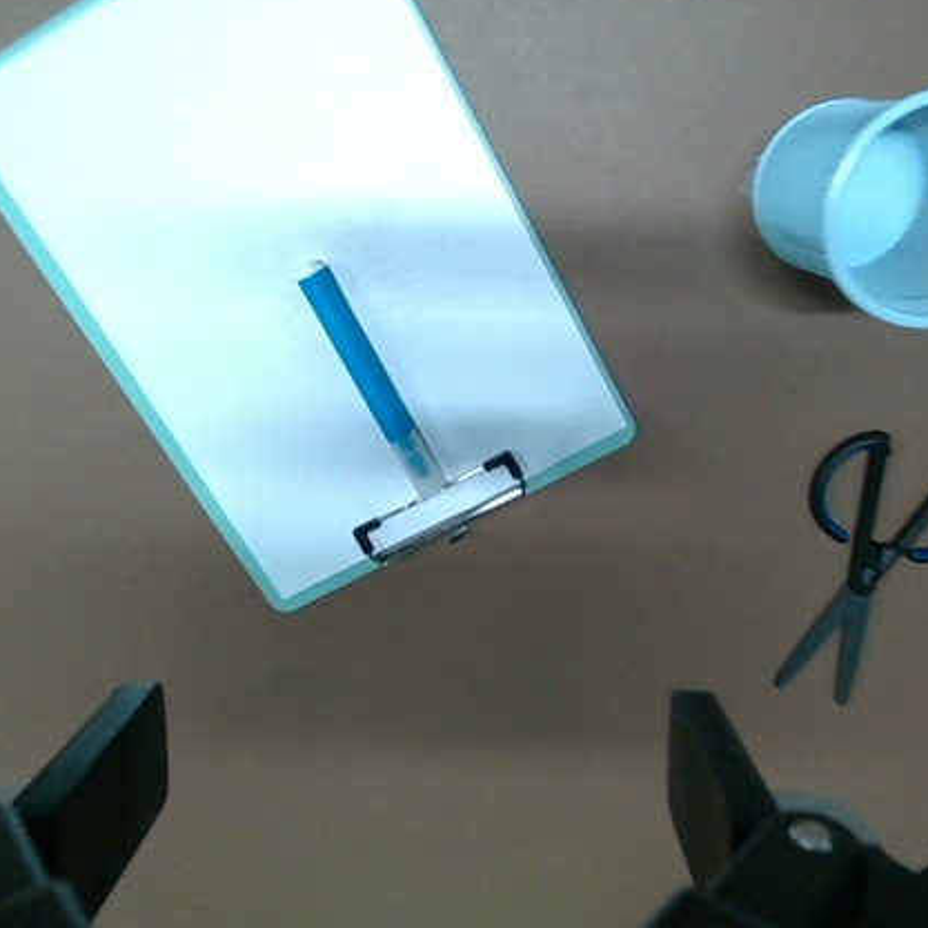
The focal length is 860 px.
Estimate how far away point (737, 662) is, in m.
0.49
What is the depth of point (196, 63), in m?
0.40
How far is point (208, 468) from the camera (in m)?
0.46
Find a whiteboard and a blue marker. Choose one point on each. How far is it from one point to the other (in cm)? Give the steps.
Whiteboard: at (245, 114), depth: about 40.5 cm
Blue marker: at (321, 288), depth: about 41.4 cm
Offset in the image plane: about 8.8 cm
Depth offset = 41.4 - 40.5 = 0.9 cm
Straight-line distance = sqrt(offset in the image plane^2 + depth offset^2) = sqrt(8.8^2 + 0.9^2) = 8.8 cm
